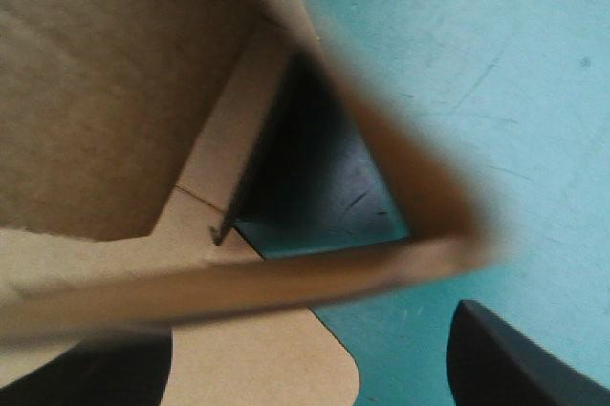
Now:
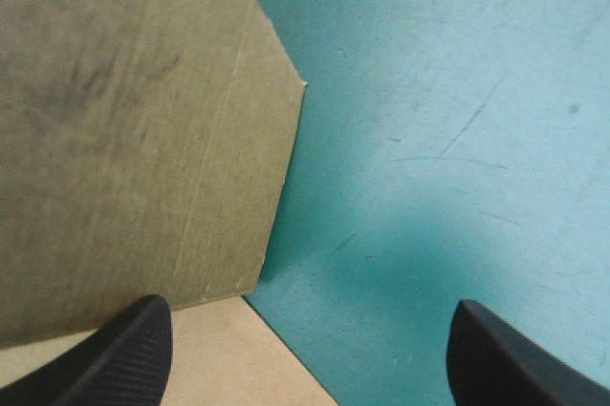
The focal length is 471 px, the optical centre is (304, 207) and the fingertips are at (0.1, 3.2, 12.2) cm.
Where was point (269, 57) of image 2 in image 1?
[292, 15]
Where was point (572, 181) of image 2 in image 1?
[581, 136]
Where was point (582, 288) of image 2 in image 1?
[589, 241]
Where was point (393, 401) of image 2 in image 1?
[403, 353]
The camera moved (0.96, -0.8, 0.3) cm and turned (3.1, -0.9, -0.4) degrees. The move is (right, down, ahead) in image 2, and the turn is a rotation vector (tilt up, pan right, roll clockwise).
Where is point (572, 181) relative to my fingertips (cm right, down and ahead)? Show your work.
In image 1: (581, 136)
Lens distortion: small
With the camera's turn undone = (581, 136) rotated by (-3.1, 0.9, 0.4) degrees = (590, 163)
Shift in x = 590 - 572 = 18 px
Pixels from centre = 590 - 304 = 286 px
Depth = (focal length × move right - pixels from centre × move ahead) / shift = (471 × 0.96 - 286 × 0.3) / 18 = (452.16 - 85.8) / 18 = 366.36 / 18 = 20.4 cm
Right of the camera ≈ 11.5 cm
Down from the camera ≈ -1.1 cm
Offset = (right, down, depth) - fingertips = (11.5, -1.1, 20.4) - (0.1, 3.2, 12.2) = (11.4, -4.3, 8.2) cm
Between the fingers? no
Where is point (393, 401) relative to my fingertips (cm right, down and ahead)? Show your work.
In image 1: (403, 353)
Lens distortion: small
With the camera's turn undone = (403, 353) rotated by (-3.1, 0.9, 0.4) degrees = (412, 383)
Shift in x = 412 - 393 = 19 px
Pixels from centre = 412 - 304 = 108 px
Depth = (focal length × move right - pixels from centre × move ahead) / shift = (471 × 0.96 - 108 × 0.3) / 19 = (452.16 - 32.4) / 19 = 419.76 / 19 = 22.1 cm
Right of the camera = (x - centre x) × depth / focal length = (393 - 304) × 22.1 / 471 = 4.2 cm
Down from the camera = (y - centre y) × depth / focal length = (401 - 207) × 22.1 / 471 = 9.1 cm
Offset = (right, down, depth) - fingertips = (4.2, 9.1, 22.1) - (0.1, 3.2, 12.2) = (4.1, 5.9, 9.9) cm
Between the fingers? no
